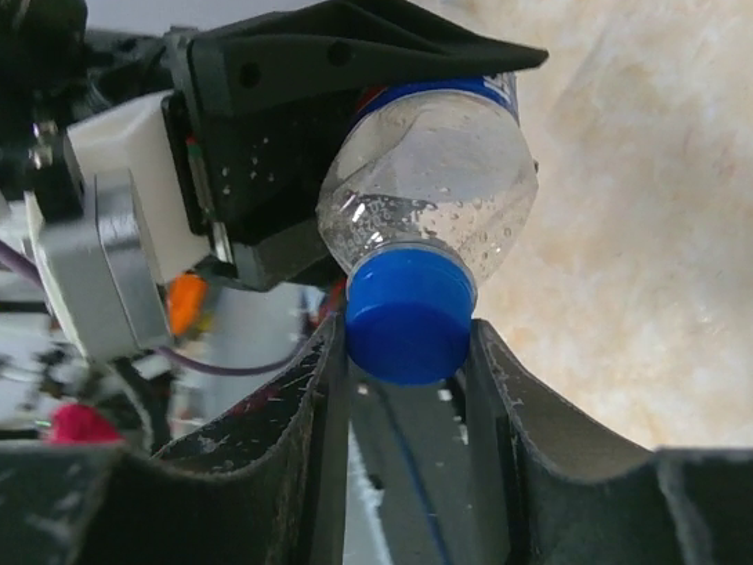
Q: Depth to the label located at <492, 89>, please. Measure in meters.
A: roughly 0.211 metres
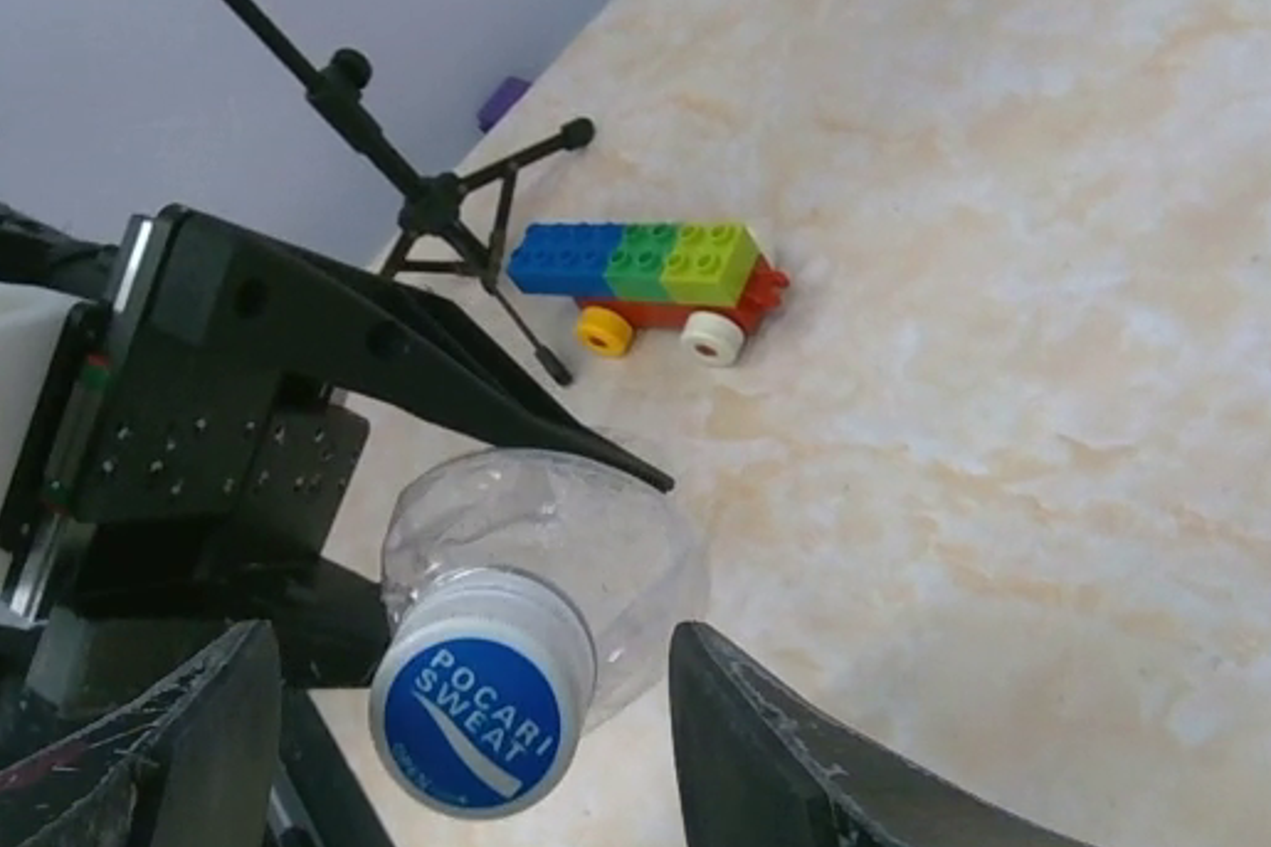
Q: Depth to the blue cap located at <470, 724>, please. Measure in meters.
A: roughly 0.144 metres
